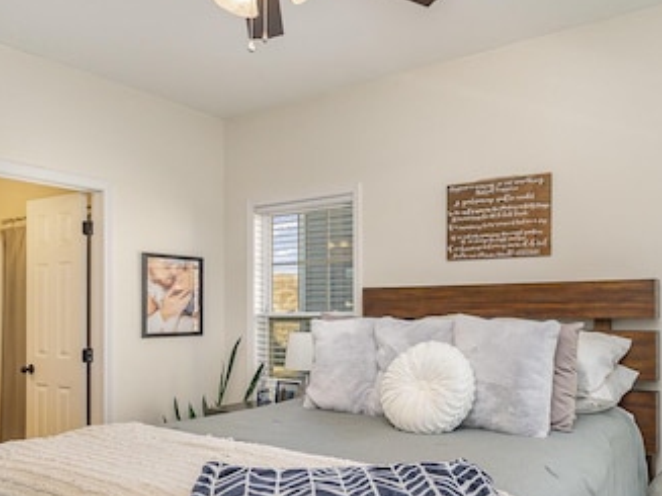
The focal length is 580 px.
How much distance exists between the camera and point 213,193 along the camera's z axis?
15.6 ft

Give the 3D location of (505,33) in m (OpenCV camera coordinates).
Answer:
(0.94, -1.14, 3.10)

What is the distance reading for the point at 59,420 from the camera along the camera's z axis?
4183 mm

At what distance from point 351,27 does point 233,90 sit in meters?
1.27

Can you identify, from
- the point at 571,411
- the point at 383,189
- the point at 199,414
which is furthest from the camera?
the point at 199,414

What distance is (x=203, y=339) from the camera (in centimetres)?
456

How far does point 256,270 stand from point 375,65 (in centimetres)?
176

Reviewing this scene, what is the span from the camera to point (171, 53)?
3.69 metres

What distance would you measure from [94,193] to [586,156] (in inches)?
122

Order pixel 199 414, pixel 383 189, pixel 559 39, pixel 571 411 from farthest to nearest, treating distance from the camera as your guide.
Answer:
1. pixel 199 414
2. pixel 383 189
3. pixel 559 39
4. pixel 571 411

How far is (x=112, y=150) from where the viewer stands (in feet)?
13.7

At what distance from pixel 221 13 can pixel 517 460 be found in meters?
2.60

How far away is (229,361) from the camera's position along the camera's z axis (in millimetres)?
4575

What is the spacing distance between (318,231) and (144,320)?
1327mm

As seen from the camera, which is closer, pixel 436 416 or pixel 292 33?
pixel 436 416

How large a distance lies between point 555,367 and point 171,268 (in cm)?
297

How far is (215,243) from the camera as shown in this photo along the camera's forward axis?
4711 millimetres

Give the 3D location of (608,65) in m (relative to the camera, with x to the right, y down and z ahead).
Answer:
(1.42, -0.93, 2.86)

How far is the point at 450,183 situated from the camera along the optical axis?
3.41m

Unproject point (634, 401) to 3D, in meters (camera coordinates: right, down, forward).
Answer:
(1.44, 0.73, 2.50)

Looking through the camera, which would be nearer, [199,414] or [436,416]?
[436,416]

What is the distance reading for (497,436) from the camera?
206cm

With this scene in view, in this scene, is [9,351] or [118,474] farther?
[9,351]
